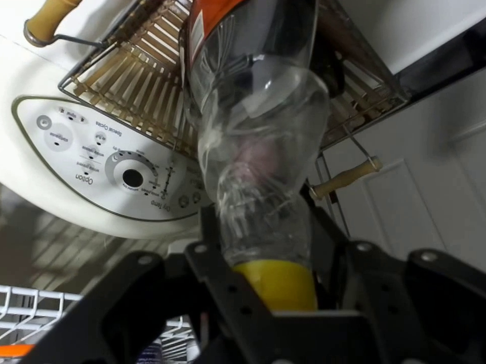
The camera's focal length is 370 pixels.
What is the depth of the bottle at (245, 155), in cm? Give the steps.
Real size ≈ 5.9 cm
Opposite edges: (198, 159), (317, 150)
Size in the image = √((317 - 198)² + (159 - 150)²) = 119 px
Depth = focal length · real size / size in the image = 370 · 5.9 / 119 = 18.3 cm
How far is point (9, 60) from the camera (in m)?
0.45
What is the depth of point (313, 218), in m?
0.16
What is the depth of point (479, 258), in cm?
137.6
